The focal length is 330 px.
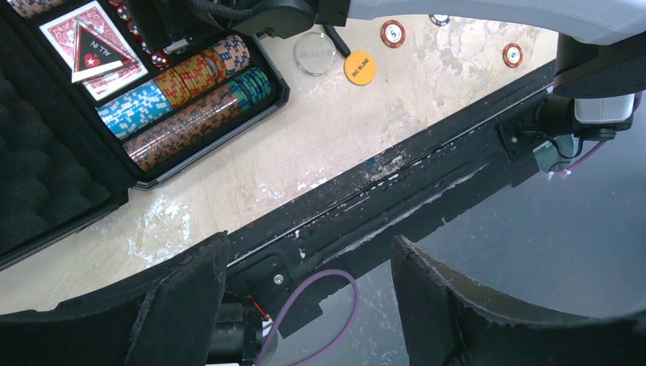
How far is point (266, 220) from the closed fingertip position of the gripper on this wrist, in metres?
0.314

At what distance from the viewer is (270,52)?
0.440 meters

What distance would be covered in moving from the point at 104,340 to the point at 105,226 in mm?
406

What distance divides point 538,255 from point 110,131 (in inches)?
26.93

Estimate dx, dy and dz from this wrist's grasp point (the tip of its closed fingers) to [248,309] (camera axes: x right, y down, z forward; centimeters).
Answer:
(-7.4, 10.3, 18.8)

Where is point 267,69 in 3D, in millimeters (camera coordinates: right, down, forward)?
(-75, -143, 399)

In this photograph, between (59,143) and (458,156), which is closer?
(59,143)

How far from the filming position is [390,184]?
498 millimetres

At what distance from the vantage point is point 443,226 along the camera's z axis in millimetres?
523

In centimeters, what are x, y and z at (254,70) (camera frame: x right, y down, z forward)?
(-8.9, -13.9, 39.5)

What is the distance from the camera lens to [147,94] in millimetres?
359

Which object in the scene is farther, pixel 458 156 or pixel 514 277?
pixel 514 277

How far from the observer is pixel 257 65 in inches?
15.78

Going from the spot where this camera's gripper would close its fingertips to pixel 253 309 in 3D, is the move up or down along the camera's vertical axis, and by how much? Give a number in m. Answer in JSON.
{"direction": "down", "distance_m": 0.104}

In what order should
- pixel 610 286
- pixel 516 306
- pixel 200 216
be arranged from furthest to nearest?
pixel 610 286, pixel 200 216, pixel 516 306

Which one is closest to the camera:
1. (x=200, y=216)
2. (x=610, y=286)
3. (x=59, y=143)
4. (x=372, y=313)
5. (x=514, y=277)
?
(x=59, y=143)

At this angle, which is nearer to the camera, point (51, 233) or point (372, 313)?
point (51, 233)

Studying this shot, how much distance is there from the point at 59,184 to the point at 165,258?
15.8 centimetres

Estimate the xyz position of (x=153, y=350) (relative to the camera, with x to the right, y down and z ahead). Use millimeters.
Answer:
(-43, 41, 80)

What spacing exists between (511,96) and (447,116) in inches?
5.27

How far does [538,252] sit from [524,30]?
388 millimetres

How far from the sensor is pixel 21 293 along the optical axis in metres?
0.377

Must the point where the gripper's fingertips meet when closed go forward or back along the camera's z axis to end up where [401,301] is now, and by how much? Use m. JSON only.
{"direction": "back", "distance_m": 0.023}

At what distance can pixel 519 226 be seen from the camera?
0.566 metres

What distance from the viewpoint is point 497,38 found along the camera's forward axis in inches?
21.30

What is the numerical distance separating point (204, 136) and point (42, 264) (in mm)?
243

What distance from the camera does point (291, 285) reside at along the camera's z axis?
0.461m
